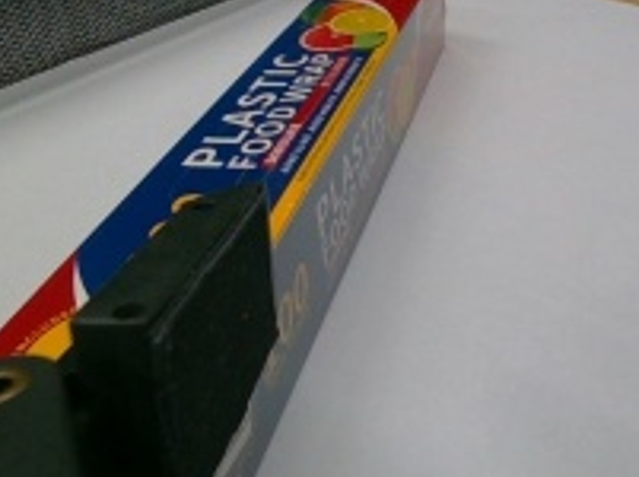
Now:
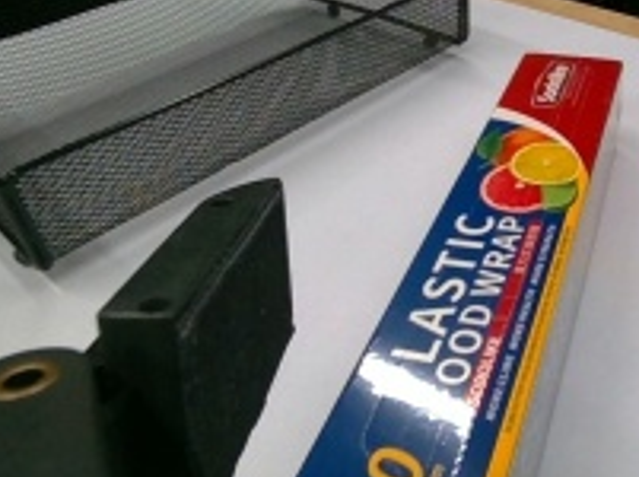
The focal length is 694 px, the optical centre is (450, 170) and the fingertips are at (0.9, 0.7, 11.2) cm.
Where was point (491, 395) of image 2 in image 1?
[286, 158]
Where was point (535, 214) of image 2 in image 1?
[345, 51]
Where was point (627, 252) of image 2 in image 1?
[447, 117]
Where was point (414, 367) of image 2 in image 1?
[222, 147]
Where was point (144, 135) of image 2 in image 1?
out of view
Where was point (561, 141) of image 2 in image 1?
[377, 8]
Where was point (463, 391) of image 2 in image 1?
[263, 156]
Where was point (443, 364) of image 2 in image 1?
[248, 143]
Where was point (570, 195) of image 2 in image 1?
[379, 40]
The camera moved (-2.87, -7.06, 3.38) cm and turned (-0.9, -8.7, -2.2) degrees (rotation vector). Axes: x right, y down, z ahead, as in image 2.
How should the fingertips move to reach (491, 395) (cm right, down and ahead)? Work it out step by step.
In image 1: (286, 158)
Lens distortion: small
Corrected for the turn = (286, 158) rotated by (0.9, 8.7, 2.2) degrees = (395, 143)
Shift in y = 143 - 395 = -252 px
Pixels from centre = 143 - 170 = -27 px
Depth = (focal length × move down - pixels from centre × move ahead) / shift = (694 × (-7.06) - (-27) × 3.38) / (-252) = (-4899.64 - (-91.26)) / (-252) = -4808.38 / (-252) = 19.1 cm
Right of the camera = (x - centre x) × depth / focal length = (491 - 450) × 19.1 / 694 = 1.1 cm
Down from the camera = (y - centre y) × depth / focal length = (395 - 170) × 19.1 / 694 = 6.2 cm
From the fingertips = (right, down, depth) - fingertips = (1.1, 6.2, 19.1) - (0.9, 0.7, 11.2) = (0.2, 5.5, 7.9) cm
Between the fingers? no
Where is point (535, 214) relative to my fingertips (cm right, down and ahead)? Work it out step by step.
In image 1: (345, 51)
Lens distortion: small
Corrected for the turn = (345, 51) rotated by (0.9, 8.7, 2.2) degrees = (456, 39)
Shift in y = 39 - 214 = -175 px
Pixels from centre = 39 - 170 = -131 px
Depth = (focal length × move down - pixels from centre × move ahead) / shift = (694 × (-7.06) - (-131) × 3.38) / (-175) = (-4899.64 - (-442.78)) / (-175) = -4456.86 / (-175) = 25.5 cm
Right of the camera = (x - centre x) × depth / focal length = (535 - 450) × 25.5 / 694 = 3.1 cm
Down from the camera = (y - centre y) × depth / focal length = (214 - 170) × 25.5 / 694 = 1.6 cm
From the fingertips = (right, down, depth) - fingertips = (3.1, 1.6, 25.5) - (0.9, 0.7, 11.2) = (2.2, 0.9, 14.3) cm
Between the fingers? no
